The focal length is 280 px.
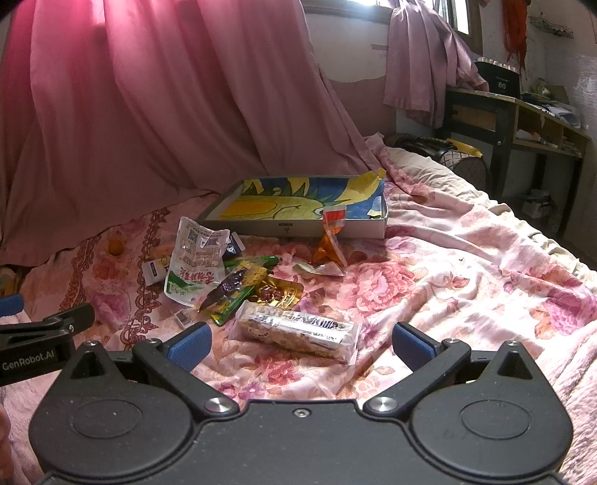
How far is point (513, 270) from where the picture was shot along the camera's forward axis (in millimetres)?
373

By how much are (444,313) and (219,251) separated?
0.352m

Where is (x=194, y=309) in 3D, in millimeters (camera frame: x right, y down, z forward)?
(-151, 73, 368)

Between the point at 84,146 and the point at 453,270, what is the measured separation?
0.906 meters

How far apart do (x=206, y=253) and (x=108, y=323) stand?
194 millimetres

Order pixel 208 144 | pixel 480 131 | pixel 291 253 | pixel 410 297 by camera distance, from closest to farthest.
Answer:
pixel 410 297, pixel 291 253, pixel 208 144, pixel 480 131

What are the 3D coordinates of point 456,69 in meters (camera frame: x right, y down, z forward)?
(0.548, -0.665, 0.707)

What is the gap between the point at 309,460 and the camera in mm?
41

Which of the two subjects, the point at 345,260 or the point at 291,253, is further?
the point at 291,253

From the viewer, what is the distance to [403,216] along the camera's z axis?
1.797 feet

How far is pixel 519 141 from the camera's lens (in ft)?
2.201

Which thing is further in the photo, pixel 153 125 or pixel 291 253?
pixel 153 125

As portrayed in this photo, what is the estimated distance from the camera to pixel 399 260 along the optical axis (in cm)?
43.8

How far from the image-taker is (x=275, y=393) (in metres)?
0.265

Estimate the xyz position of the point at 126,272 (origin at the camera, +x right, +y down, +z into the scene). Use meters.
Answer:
(-0.314, 0.027, 0.428)

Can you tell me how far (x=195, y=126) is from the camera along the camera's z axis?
25.81 inches

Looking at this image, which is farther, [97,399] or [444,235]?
[444,235]

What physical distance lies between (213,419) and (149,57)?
0.775 metres

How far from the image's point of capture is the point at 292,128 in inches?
30.26

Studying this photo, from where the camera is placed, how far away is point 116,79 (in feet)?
1.534

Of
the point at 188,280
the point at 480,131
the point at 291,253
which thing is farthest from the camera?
the point at 480,131

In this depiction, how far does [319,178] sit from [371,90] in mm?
470

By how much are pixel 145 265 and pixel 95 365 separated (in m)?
0.386
